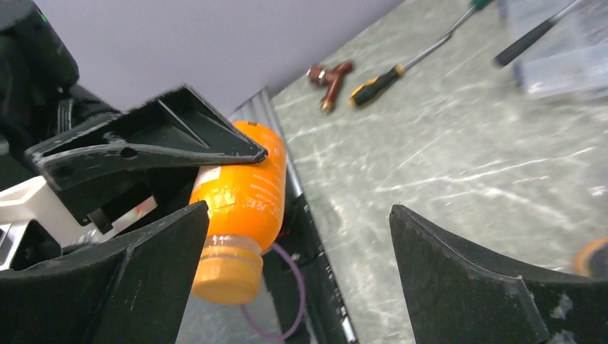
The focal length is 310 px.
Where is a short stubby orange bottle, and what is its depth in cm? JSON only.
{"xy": [241, 189], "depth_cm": 18.8}
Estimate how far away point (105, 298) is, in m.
0.077
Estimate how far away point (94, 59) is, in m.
0.523
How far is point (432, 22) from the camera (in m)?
0.545
